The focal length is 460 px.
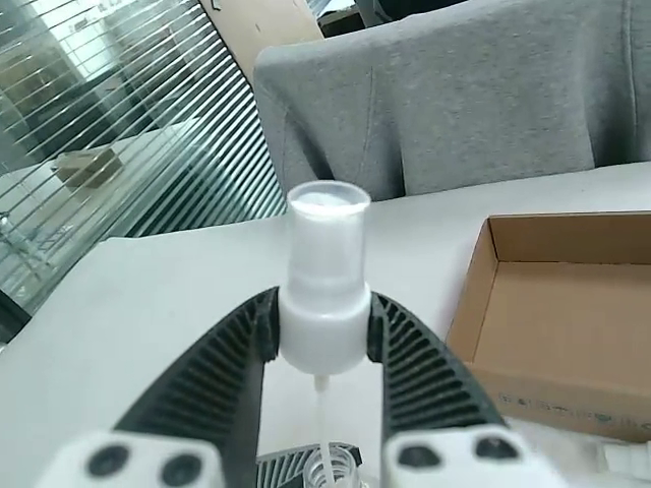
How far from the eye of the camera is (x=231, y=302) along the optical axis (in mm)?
524

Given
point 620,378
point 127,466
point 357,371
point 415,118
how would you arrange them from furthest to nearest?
point 415,118 → point 357,371 → point 620,378 → point 127,466

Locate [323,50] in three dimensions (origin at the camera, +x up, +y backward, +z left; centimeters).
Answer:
(20.0, -47.4, 1.0)

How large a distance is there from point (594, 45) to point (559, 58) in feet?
0.104

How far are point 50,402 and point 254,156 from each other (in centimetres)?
100.7

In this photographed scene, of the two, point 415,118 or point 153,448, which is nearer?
point 153,448

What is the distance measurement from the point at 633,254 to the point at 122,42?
3.626 feet

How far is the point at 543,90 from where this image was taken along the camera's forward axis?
0.441 meters

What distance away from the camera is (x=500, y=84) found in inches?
17.56

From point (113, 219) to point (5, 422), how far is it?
537mm

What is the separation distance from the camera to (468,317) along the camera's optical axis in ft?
1.172

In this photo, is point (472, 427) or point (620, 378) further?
point (620, 378)

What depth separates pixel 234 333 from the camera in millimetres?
111

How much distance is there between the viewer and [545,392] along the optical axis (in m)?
0.270

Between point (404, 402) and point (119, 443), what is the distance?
51 mm

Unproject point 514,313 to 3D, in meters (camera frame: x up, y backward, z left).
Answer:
(-0.056, -0.372, -0.146)

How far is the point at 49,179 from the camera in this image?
88.0 centimetres

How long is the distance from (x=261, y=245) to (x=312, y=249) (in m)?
0.497

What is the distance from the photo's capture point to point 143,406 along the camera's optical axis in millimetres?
86

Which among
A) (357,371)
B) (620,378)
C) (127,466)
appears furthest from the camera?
(357,371)

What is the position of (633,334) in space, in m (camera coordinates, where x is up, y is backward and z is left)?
(-0.063, -0.321, -0.209)

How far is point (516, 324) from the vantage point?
1.192 feet

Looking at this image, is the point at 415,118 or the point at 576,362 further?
the point at 415,118
